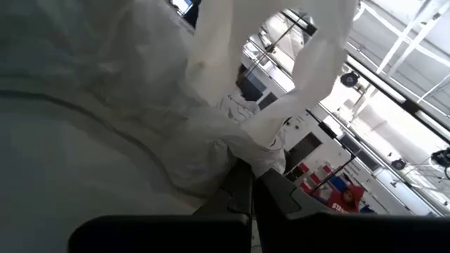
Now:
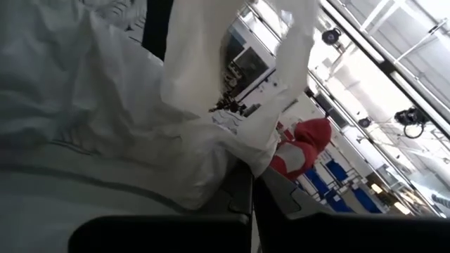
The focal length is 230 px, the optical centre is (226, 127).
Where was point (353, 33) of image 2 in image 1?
[369, 75]
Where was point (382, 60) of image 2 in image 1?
[404, 100]
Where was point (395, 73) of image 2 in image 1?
[420, 112]
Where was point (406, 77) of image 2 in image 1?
[433, 116]
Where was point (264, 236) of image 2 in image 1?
on the gripper
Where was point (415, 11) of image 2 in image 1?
[433, 52]
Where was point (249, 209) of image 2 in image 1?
on the gripper
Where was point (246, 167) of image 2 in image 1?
on the gripper
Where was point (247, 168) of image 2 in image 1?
on the gripper
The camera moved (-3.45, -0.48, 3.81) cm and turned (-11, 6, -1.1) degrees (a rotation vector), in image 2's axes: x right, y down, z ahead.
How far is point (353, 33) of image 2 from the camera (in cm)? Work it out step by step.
Match in image 1: (369, 75)
Lens distortion: small
With the camera's turn undone = (369, 75) rotated by (11, -6, 1.1) degrees = (346, 33)
Parallax in x = 346 - 353 = -7 px, too small to triangulate
Depth by eye ≈ 210.0 cm
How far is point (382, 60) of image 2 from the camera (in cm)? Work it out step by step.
Match in image 1: (404, 100)
Lens distortion: small
With the camera's turn undone = (404, 100) rotated by (11, -6, 1.1) degrees = (375, 60)
Parallax in x = 375 - 382 = -7 px, too small to triangulate
Depth by eye ≈ 207.5 cm
